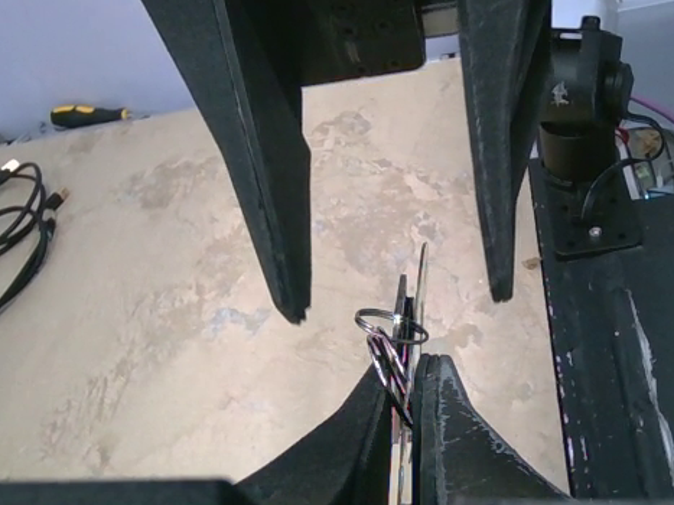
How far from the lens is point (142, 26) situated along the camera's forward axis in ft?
2.687

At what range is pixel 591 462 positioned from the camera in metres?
0.370

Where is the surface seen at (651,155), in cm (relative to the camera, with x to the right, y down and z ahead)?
(27.6, -8.6, 50.7)

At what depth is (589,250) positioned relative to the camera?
1.531ft

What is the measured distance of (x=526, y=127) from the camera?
13.5cm

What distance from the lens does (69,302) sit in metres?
0.655

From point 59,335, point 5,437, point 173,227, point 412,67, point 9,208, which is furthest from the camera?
point 9,208

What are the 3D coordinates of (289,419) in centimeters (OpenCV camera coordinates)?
(-3.4, 12.5, 47.6)

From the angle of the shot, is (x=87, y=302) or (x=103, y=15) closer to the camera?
(x=87, y=302)

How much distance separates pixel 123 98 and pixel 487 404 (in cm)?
70.1

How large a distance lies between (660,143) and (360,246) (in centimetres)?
28.5

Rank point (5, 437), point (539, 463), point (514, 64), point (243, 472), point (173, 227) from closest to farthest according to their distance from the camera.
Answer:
1. point (514, 64)
2. point (539, 463)
3. point (243, 472)
4. point (5, 437)
5. point (173, 227)

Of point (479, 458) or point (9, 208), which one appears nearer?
point (479, 458)

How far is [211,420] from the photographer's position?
1.643 feet

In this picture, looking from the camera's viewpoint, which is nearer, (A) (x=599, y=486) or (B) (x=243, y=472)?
(A) (x=599, y=486)

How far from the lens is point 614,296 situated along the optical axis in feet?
1.431

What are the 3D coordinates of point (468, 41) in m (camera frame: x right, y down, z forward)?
(0.027, -0.042, 0.123)

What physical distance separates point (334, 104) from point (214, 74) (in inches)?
24.30

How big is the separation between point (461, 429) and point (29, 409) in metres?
0.566

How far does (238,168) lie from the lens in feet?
0.453

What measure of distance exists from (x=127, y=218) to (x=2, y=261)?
144 mm

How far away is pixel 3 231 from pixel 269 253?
723mm

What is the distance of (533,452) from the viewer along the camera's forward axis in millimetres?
391
